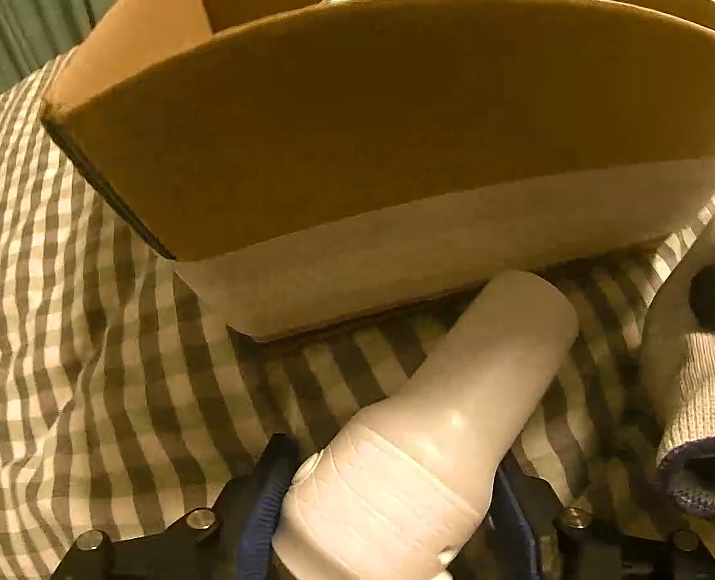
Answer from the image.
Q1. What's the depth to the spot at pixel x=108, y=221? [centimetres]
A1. 17.6

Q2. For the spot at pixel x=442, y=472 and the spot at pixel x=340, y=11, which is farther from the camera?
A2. spot at pixel x=442, y=472

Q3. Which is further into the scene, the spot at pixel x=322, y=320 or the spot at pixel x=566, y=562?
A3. spot at pixel x=322, y=320

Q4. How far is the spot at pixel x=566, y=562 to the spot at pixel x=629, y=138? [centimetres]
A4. 9.3

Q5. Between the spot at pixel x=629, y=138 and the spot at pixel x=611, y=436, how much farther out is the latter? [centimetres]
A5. 3.8

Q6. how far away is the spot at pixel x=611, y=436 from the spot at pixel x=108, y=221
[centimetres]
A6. 24.2

